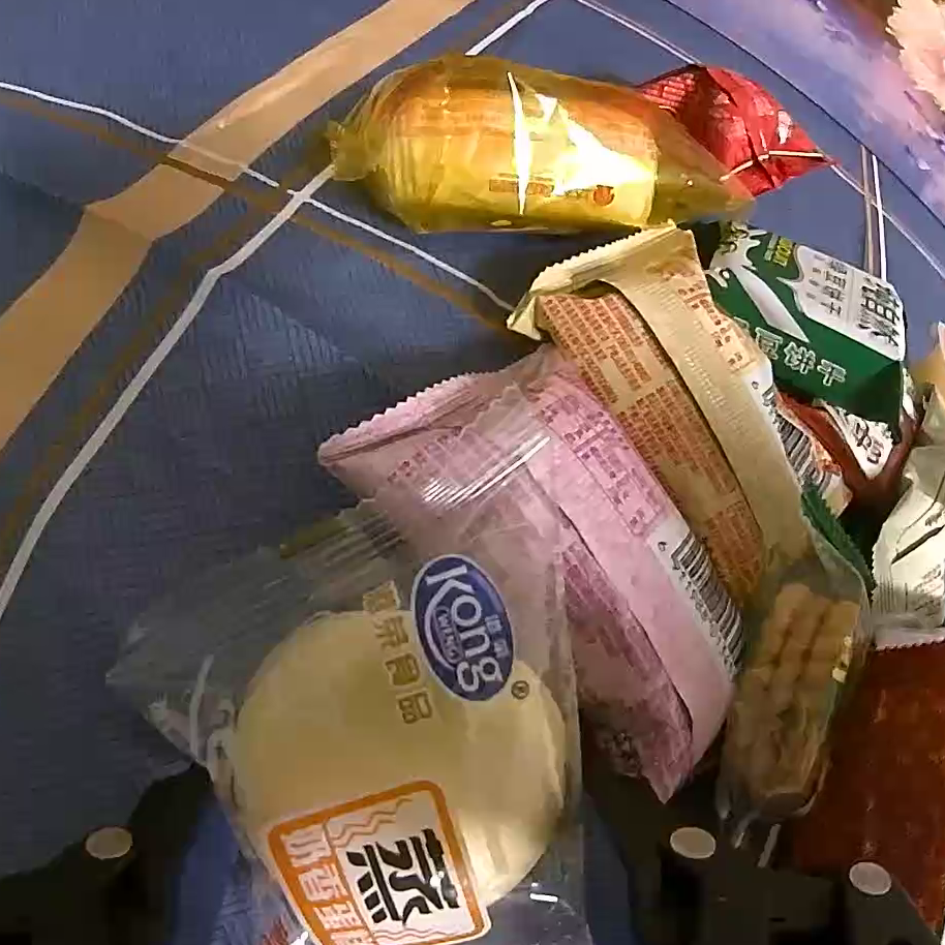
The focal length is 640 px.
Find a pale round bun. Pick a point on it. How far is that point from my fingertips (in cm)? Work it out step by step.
Where the fingertips would meet: pixel (391, 724), depth ≈ 13.1 cm
Pale round bun: pixel (324, 737), depth ≈ 8.3 cm
Ahead = object depth - fingertip depth = 8.3 - 13.1 = -4.8 cm
Right of the fingertips ≈ -0.9 cm
Down from the fingertips ≈ -1.1 cm
Total distance = sqrt(ahead^2 + right^2 + down^2) = sqrt((-4.8)^2 + (-0.9)^2 + (-1.1)^2) = 5.0 cm
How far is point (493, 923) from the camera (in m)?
0.09
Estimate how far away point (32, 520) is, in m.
0.12
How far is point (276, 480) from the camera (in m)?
0.14
